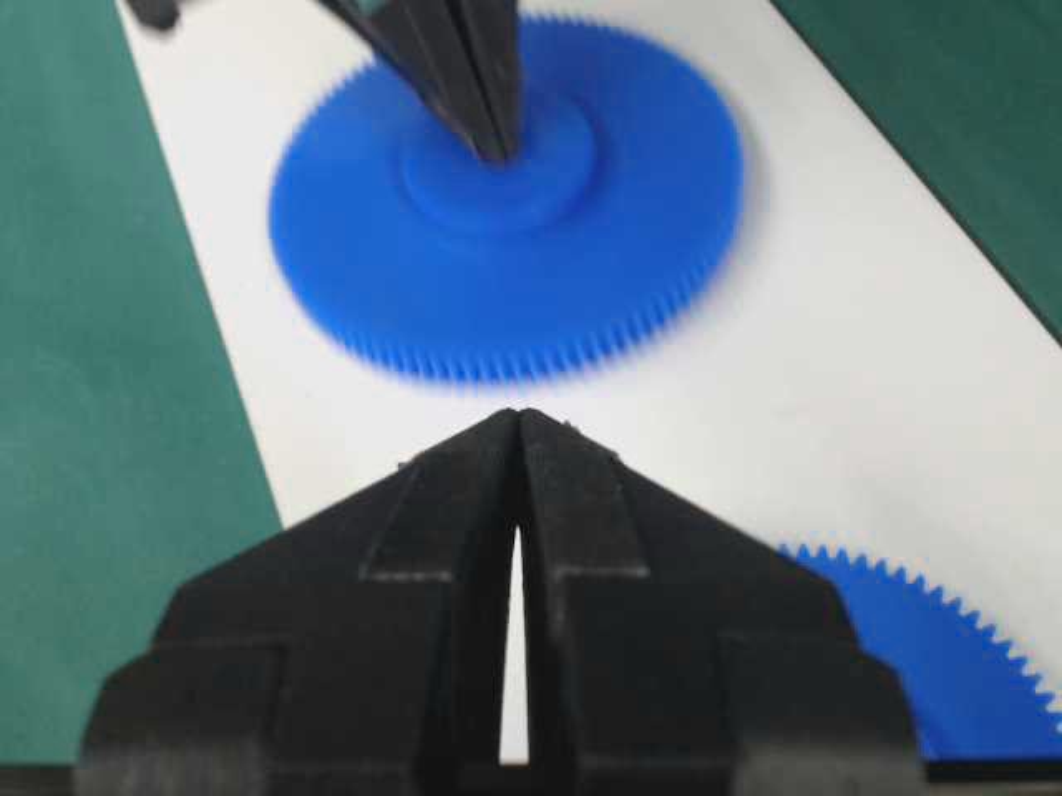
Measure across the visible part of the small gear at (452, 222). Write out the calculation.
True span ≈ 14.7 cm
Opposite edges: (284, 271), (737, 140)
Span in pixels = √((737 − 284)² + (271 − 140)²) = 472 px
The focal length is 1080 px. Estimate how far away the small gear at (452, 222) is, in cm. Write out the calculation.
Distance from the camera = focal length × true span ÷ span in pixels = 1080 × 14.7 ÷ 472 = 33.6 cm
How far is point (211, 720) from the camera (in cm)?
7.1
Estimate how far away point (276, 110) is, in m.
0.394
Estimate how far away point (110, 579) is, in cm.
31.6
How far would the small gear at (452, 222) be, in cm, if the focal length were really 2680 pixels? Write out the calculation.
Distance from the camera = focal length × true span ÷ span in pixels = 2680 × 14.7 ÷ 472 = 83.5 cm
